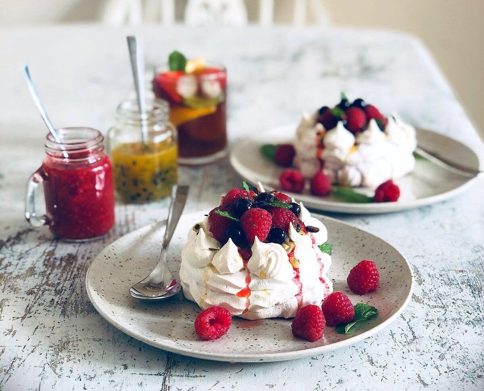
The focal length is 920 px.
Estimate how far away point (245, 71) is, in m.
1.16
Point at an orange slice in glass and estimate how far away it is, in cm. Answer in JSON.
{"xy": [188, 113], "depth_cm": 87.1}
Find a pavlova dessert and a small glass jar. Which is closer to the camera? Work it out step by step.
Pavlova dessert: pixel (256, 256), depth ~ 59.6 cm
Small glass jar: pixel (74, 186), depth ~ 70.7 cm
Compare the depths: 59.6 < 70.7
Closer to the camera: pavlova dessert
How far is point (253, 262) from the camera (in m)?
0.60
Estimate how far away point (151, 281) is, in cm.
63.4
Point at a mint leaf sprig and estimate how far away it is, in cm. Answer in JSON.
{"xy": [350, 195], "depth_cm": 77.5}
